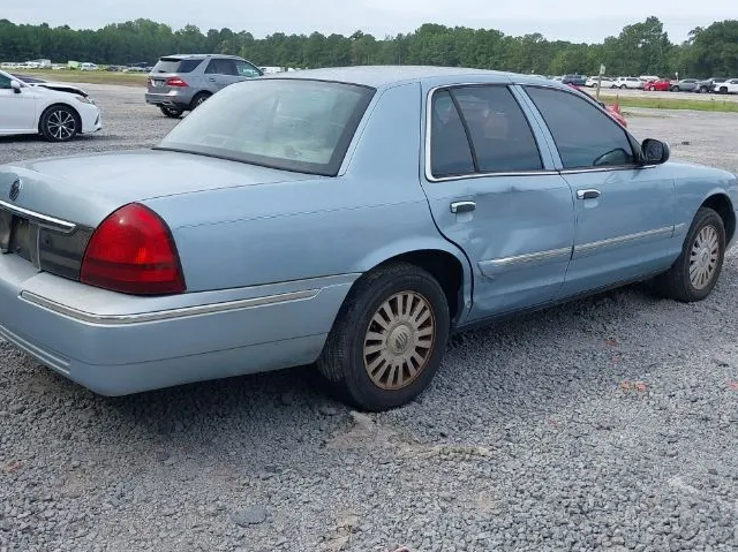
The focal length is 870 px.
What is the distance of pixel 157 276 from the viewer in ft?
10.5

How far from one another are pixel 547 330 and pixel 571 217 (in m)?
0.87

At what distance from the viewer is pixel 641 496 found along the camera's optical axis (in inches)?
132

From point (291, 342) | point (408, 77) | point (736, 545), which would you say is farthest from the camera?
point (408, 77)

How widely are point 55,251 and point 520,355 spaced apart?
258 cm

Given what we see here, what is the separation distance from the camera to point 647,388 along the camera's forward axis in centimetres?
444

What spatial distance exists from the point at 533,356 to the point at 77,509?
8.68 feet

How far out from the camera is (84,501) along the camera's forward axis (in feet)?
10.4

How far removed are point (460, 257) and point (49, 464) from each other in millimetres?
2034

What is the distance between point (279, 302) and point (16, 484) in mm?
1201

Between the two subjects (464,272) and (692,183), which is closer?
(464,272)

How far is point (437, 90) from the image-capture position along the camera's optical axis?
438 centimetres

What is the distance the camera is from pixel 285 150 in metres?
4.05

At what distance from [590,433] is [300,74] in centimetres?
243

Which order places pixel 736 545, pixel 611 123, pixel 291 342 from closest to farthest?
pixel 736 545 → pixel 291 342 → pixel 611 123

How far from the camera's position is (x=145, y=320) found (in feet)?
10.4

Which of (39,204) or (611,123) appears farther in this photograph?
(611,123)

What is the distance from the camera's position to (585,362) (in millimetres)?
4800

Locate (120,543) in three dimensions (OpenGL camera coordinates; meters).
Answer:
(-0.84, -0.90, -2.94)

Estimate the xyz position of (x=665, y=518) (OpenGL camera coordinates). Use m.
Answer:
(1.07, -0.88, -3.20)

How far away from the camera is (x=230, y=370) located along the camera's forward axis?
11.4ft

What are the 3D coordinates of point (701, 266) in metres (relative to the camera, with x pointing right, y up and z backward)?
(2.27, 0.06, -6.02)

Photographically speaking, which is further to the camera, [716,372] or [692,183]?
[692,183]
